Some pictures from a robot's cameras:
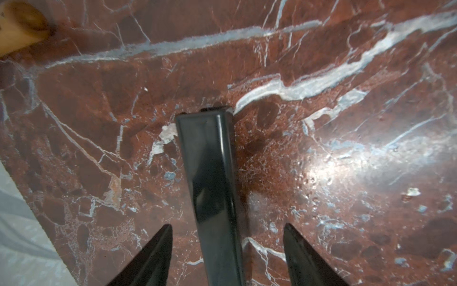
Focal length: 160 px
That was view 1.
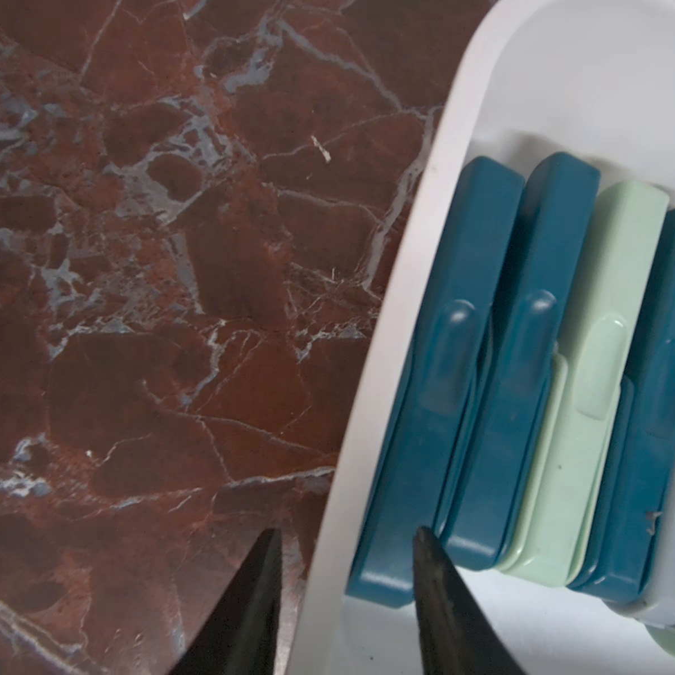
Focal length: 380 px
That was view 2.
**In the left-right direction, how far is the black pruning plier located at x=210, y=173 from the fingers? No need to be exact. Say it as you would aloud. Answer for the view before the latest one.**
left one centimetre

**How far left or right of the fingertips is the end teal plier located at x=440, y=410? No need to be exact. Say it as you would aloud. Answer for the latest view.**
right three centimetres

